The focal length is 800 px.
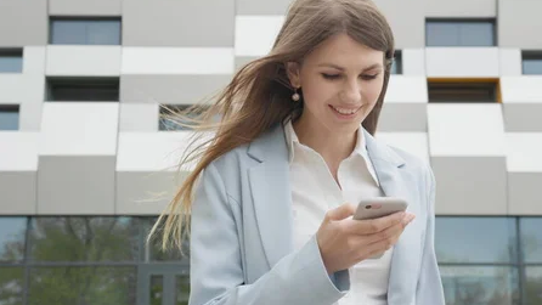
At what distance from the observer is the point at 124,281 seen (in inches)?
473

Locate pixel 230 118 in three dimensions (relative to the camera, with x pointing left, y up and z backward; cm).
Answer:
(11, 9, -212)

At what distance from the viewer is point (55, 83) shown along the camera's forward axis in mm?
12744

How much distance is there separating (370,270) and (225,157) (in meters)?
0.46

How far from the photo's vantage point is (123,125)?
1220 centimetres

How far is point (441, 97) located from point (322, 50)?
11.1m

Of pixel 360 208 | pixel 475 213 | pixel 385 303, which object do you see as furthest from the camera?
pixel 475 213

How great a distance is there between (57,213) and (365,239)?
35.7 ft

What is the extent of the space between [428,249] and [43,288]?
10781 millimetres

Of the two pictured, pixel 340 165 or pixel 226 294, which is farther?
pixel 340 165

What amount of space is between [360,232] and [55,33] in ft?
39.1

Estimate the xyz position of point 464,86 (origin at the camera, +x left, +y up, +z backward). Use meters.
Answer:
(-3.08, 1.04, -12.66)

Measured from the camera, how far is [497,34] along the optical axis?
40.8 feet

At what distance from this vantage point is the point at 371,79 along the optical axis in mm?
1913

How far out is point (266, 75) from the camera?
82.8 inches

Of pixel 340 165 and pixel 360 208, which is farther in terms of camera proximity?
pixel 340 165

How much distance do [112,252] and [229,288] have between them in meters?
10.6

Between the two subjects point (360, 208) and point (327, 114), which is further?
point (327, 114)

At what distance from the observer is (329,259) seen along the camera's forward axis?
1638 mm

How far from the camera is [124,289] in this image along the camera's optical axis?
39.3ft

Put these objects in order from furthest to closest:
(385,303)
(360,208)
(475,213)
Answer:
(475,213)
(385,303)
(360,208)

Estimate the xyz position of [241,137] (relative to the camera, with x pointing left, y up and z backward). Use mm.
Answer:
(77, 38, -2066)

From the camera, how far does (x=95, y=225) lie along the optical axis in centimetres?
1212
